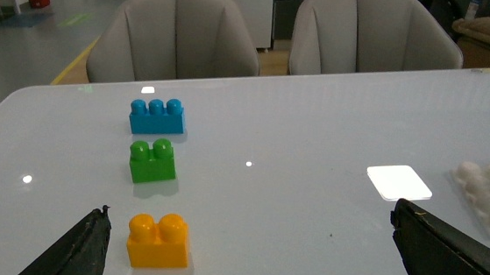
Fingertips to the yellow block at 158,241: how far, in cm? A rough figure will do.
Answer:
It's 29 centimeters.
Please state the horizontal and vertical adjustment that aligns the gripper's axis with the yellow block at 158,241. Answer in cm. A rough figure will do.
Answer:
Shift 6 centimeters to the left and 22 centimeters down.
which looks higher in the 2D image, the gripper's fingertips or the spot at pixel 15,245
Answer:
The gripper's fingertips are higher in the 2D image.
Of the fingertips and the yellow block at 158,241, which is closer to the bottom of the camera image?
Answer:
The yellow block at 158,241 is nearer the bottom of the camera image than the fingertips.
